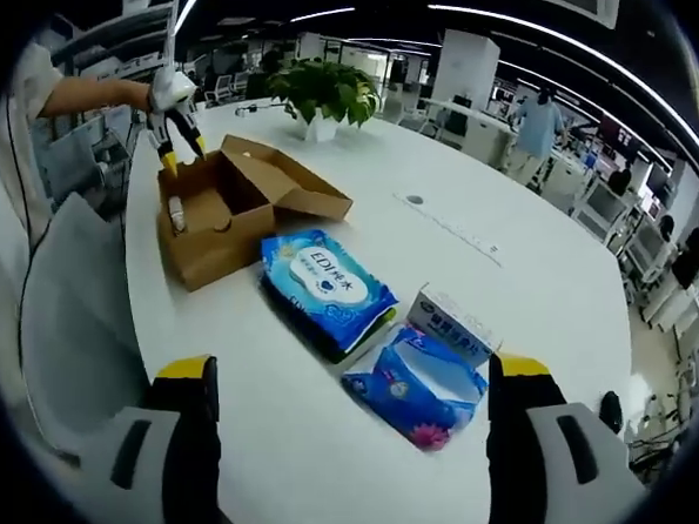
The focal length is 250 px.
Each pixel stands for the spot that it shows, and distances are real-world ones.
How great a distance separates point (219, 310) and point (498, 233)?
0.57 metres

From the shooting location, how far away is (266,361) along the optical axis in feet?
0.84

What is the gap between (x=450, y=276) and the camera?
1.255 ft

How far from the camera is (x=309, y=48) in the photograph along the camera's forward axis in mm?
4517

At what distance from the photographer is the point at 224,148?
0.47m

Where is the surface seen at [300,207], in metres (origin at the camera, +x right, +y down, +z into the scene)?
(-0.072, -0.079, 0.350)

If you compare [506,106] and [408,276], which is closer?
[408,276]

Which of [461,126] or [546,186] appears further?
[461,126]

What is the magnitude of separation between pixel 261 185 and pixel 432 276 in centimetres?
31.2

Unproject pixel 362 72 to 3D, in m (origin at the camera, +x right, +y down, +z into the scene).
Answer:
(0.039, -0.604, 0.620)

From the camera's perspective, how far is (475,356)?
0.792 feet

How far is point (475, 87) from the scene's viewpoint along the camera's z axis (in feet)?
11.95

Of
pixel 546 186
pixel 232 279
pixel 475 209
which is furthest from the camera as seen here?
pixel 546 186

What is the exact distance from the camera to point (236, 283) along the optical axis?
0.33 m

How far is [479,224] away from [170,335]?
616 millimetres

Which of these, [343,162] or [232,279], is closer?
[232,279]

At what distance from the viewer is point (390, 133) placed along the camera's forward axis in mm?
951

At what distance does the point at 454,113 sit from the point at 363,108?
4188 mm

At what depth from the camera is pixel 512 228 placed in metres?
0.52

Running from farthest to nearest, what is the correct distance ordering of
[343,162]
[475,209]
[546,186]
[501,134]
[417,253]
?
[501,134] > [546,186] > [343,162] > [475,209] > [417,253]

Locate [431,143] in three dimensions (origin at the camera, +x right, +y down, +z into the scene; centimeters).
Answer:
(34.9, -49.9, 92.5)

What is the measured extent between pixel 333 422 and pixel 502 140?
3426mm

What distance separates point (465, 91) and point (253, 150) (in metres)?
5.31
